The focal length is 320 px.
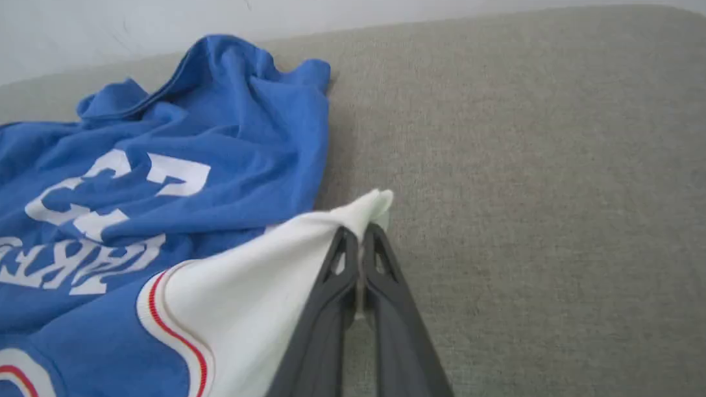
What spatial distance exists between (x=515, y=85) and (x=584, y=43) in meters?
0.096

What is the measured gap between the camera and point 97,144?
0.868 ft

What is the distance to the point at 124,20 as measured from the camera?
1.704 feet

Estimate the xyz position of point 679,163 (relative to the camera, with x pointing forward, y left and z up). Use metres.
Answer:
(0.196, -0.211, 0.022)

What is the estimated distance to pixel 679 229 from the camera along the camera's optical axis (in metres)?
0.174

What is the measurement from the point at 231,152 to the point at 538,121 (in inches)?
8.90

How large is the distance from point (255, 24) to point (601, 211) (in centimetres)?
51.6

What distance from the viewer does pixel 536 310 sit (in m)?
0.164

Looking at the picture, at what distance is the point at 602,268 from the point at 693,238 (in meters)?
0.059

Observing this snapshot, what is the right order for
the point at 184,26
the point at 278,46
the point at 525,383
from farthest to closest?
the point at 184,26
the point at 278,46
the point at 525,383

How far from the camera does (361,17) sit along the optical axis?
0.467m

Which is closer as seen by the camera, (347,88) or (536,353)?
(536,353)

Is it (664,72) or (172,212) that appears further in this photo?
(664,72)

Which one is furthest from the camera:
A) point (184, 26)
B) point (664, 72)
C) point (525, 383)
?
point (184, 26)

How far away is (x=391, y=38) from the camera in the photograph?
33.2 centimetres

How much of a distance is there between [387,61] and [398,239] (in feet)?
0.623

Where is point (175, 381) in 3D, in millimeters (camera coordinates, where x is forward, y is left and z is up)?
(148, 81, -84)

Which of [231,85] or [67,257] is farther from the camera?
[231,85]

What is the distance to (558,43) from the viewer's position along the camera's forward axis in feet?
0.929

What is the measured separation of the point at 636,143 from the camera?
20.9 centimetres

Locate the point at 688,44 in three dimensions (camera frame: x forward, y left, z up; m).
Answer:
(0.264, -0.300, 0.138)

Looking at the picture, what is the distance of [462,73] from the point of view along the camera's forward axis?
0.901ft

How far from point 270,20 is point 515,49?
369mm
